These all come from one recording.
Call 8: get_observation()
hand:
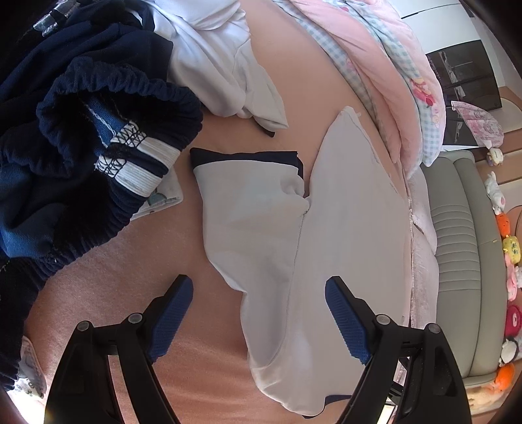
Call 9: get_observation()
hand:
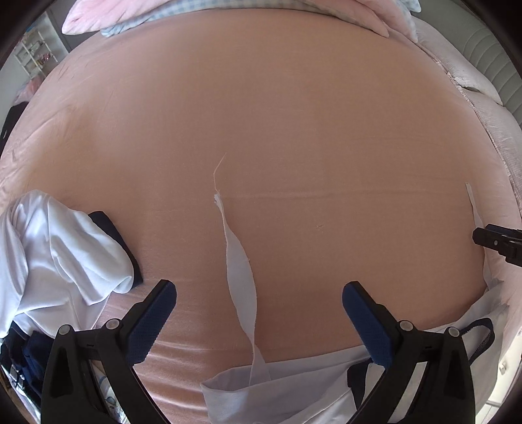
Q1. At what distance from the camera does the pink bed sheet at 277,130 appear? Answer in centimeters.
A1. 15.4 centimeters

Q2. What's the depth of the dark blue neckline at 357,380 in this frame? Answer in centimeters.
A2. 9.5 centimeters

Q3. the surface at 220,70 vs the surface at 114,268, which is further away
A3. The surface at 220,70

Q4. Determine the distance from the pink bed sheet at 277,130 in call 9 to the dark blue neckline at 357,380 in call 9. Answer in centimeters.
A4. 20.4 centimeters

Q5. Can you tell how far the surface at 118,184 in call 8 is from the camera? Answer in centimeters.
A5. 6.2 centimeters

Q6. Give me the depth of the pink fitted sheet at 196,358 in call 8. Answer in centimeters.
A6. 10.2 centimeters

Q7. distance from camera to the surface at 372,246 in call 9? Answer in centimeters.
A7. 13.0 centimeters

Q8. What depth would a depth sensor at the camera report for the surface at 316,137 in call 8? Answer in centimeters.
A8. 25.2 centimeters

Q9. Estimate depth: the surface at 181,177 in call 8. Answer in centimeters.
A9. 12.4 centimeters

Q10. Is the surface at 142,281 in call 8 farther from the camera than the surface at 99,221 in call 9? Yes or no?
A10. No

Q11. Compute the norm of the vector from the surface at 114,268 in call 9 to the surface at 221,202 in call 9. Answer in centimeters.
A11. 8.9 centimeters

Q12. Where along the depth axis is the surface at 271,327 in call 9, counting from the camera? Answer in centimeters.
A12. 11.7 centimeters

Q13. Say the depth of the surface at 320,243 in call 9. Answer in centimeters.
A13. 13.1 centimeters

